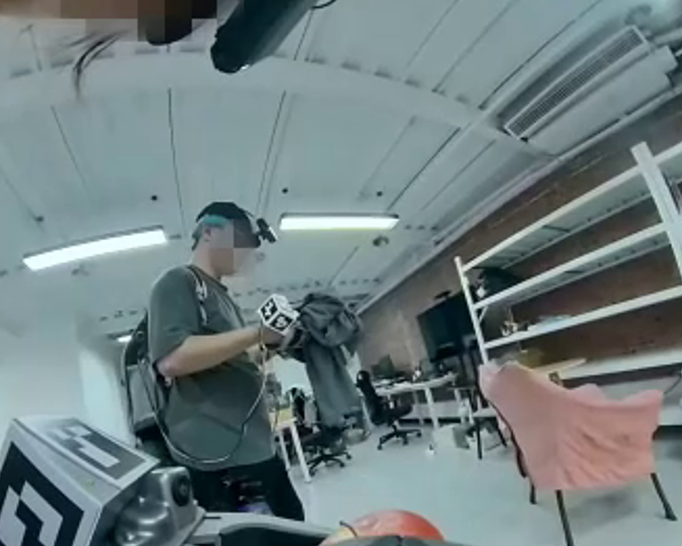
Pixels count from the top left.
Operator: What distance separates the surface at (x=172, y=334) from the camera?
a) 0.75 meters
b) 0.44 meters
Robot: a
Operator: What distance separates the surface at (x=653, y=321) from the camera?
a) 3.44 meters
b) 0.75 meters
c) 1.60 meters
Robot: c
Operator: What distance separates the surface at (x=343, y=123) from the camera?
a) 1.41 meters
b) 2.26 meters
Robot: b
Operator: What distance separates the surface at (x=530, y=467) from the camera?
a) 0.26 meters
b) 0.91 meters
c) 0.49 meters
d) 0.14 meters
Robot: b
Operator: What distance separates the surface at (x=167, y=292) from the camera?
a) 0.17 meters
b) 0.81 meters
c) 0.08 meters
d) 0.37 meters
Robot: b
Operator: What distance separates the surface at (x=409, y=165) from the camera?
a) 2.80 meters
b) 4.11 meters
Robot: a
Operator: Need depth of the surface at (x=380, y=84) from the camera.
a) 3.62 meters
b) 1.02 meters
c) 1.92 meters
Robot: c
